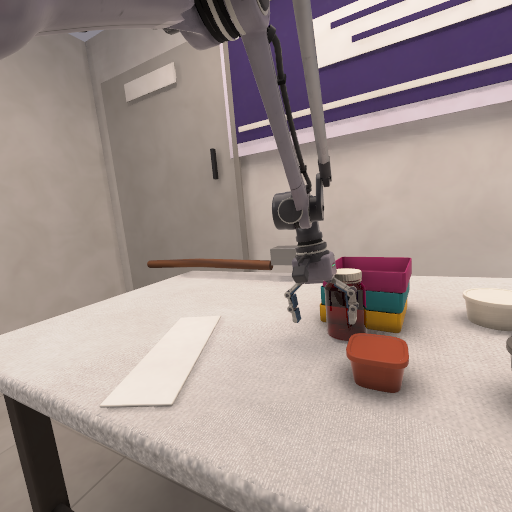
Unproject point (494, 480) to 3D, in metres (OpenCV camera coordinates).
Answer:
(0.236, 0.222, 0.264)

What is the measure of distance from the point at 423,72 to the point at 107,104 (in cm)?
284.9

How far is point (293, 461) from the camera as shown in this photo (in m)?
0.30

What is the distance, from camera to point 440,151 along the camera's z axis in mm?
1656

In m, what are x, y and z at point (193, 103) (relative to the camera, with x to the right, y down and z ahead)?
(-0.541, -1.321, 2.317)

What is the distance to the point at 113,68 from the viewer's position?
2747 millimetres

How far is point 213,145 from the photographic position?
2.30 meters

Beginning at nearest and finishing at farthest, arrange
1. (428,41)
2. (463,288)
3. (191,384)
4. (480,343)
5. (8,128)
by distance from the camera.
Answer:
1. (191,384)
2. (480,343)
3. (463,288)
4. (428,41)
5. (8,128)

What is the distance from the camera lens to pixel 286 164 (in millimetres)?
329

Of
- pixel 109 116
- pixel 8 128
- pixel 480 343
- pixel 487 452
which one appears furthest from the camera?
pixel 109 116

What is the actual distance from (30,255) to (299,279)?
288.7 cm

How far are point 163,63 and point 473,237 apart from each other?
279.4 centimetres

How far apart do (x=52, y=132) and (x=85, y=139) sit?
0.32 metres

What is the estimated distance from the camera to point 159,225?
108.26 inches

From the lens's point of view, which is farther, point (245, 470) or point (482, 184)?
point (482, 184)

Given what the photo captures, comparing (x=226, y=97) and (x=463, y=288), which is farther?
(x=226, y=97)

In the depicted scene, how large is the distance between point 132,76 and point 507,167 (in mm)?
3075

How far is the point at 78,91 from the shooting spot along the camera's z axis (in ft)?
9.20

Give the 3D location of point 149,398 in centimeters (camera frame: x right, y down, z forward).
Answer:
(-17.0, 22.7, 42.7)

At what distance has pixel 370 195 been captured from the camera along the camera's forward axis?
187.5 centimetres

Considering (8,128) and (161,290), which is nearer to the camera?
(161,290)

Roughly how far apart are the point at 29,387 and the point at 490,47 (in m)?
2.33

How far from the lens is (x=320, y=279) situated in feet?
1.71
